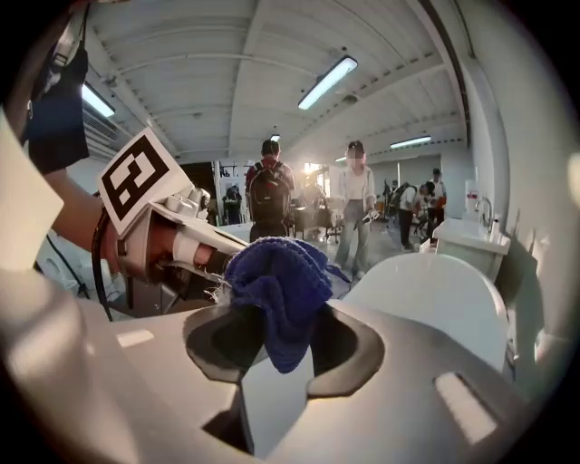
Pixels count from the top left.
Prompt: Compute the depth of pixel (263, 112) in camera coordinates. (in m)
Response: 2.169 m

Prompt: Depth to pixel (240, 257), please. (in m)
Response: 0.083 m

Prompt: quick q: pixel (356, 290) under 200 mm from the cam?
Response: no

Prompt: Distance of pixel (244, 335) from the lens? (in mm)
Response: 68 mm

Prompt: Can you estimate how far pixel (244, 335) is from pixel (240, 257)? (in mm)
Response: 48 mm

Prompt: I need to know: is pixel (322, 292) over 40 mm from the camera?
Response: yes

